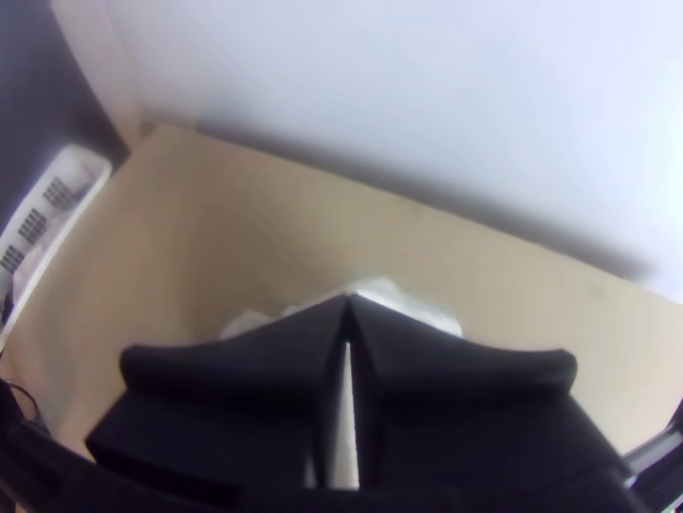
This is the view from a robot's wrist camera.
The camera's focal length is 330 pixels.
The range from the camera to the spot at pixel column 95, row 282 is 0.444m.
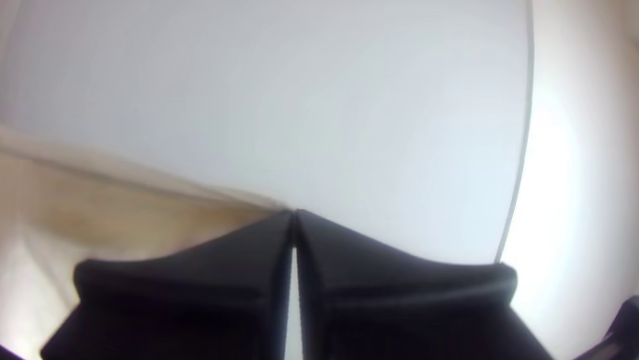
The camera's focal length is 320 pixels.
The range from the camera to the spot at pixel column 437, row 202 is 0.588m.
